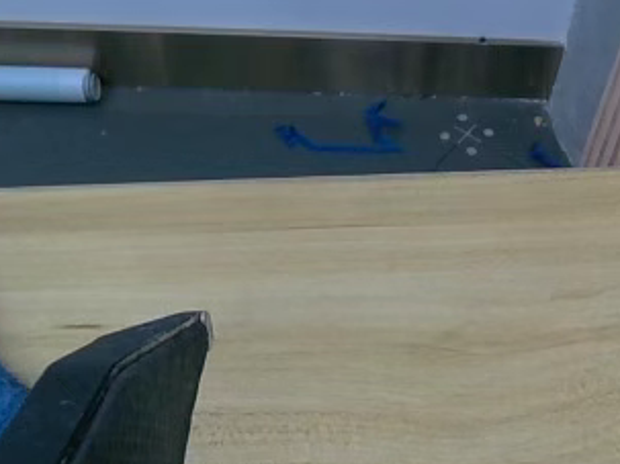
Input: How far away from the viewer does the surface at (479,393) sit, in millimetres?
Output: around 167 millimetres
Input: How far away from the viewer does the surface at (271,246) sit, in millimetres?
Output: around 195 millimetres
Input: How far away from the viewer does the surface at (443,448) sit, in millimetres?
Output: around 161 millimetres
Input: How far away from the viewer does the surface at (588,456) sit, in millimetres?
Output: around 158 millimetres
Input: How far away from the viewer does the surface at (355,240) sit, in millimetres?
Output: around 194 millimetres
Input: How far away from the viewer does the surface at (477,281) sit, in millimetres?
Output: around 185 millimetres
